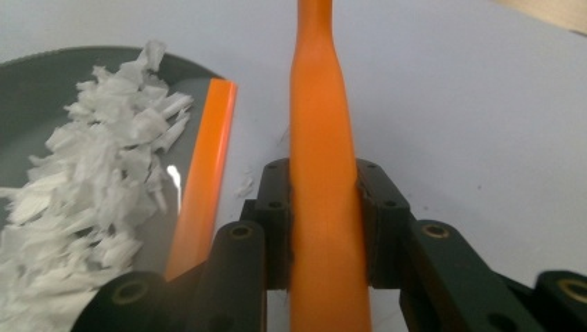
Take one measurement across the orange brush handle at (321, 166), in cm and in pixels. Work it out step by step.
True span ≈ 2.2 cm
Endpoints: (291, 166), (355, 166)
Span in pixels = 355 − 291 = 64 px
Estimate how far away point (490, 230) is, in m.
0.161
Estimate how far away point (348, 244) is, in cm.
8.3
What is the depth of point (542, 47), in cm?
23.2
